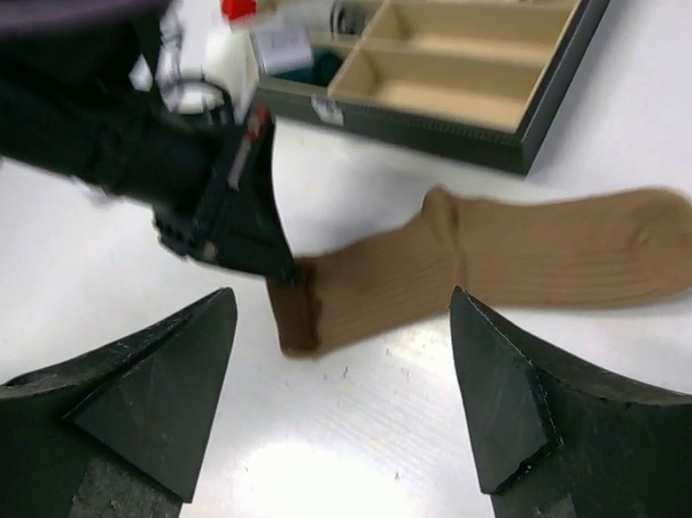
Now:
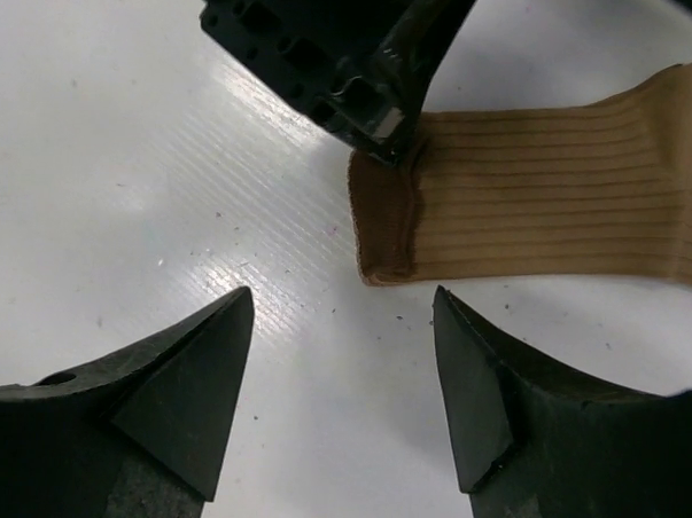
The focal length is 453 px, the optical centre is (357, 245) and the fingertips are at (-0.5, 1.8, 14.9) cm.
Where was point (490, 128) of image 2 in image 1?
[347, 254]
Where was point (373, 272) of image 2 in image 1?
[290, 349]
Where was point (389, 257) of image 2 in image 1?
[301, 338]
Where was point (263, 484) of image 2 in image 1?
out of view
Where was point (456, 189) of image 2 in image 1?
[334, 292]
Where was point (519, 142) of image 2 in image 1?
[363, 257]
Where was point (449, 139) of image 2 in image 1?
[325, 266]
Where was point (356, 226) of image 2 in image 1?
[276, 324]
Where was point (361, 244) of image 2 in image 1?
[281, 334]
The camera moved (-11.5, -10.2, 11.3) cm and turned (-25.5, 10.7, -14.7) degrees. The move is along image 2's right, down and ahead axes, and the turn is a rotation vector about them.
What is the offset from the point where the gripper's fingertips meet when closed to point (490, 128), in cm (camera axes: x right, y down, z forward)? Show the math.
Match in image 1: (347, 254)
Lens distortion: small
Without the rotation = (347, 254) rotated by (25.5, -10.7, 14.7) degrees = (281, 24)
Parallax in x = 281 - 490 = -209 px
Pixels from centre = 281 - 357 = -76 px
Depth = (focal length · move right - pixels from centre · move ahead) / parallax = (453 · (-11.5) - (-76) · 11.3) / (-209) = (-5209.5 - (-858.8)) / (-209) = -4350.7 / (-209) = 20.8 cm
Right of the camera = (x - centre x) · depth / focal length = (490 - 357) · 20.8 / 453 = 6.1 cm
Down from the camera = (y - centre y) · depth / focal length = (128 - 245) · 20.8 / 453 = -5.4 cm
Offset = (right, down, depth) - fingertips = (6.1, -5.4, 20.8) - (-0.5, 1.8, 14.9) = (6.6, -7.2, 5.9) cm
Between the fingers? no
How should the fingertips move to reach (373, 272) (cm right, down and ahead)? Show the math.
Match in image 1: (290, 349)
Lens distortion: small
Without the rotation = (290, 349) rotated by (25.5, -10.7, 14.7) degrees = (200, 112)
Parallax in x = 200 - 373 = -173 px
Pixels from centre = 200 - 357 = -157 px
Depth = (focal length · move right - pixels from centre · move ahead) / parallax = (453 · (-11.5) - (-157) · 11.3) / (-173) = (-5209.5 - (-1774.1)) / (-173) = -3435.4 / (-173) = 19.9 cm
Right of the camera = (x - centre x) · depth / focal length = (373 - 357) · 19.9 / 453 = 0.7 cm
Down from the camera = (y - centre y) · depth / focal length = (272 - 245) · 19.9 / 453 = 1.2 cm
Offset = (right, down, depth) - fingertips = (0.7, 1.2, 19.9) - (-0.5, 1.8, 14.9) = (1.2, -0.6, 5.0) cm
Between the fingers? no
